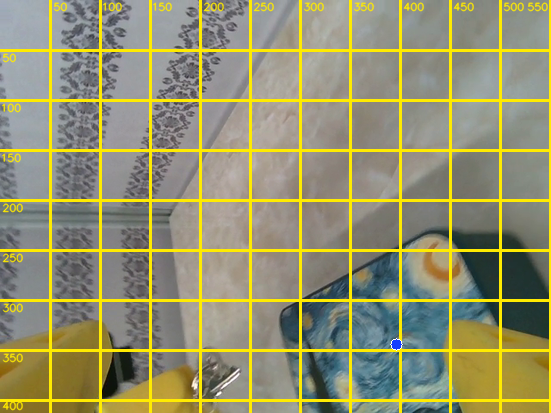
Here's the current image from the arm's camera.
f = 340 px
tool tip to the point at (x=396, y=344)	5 inches.
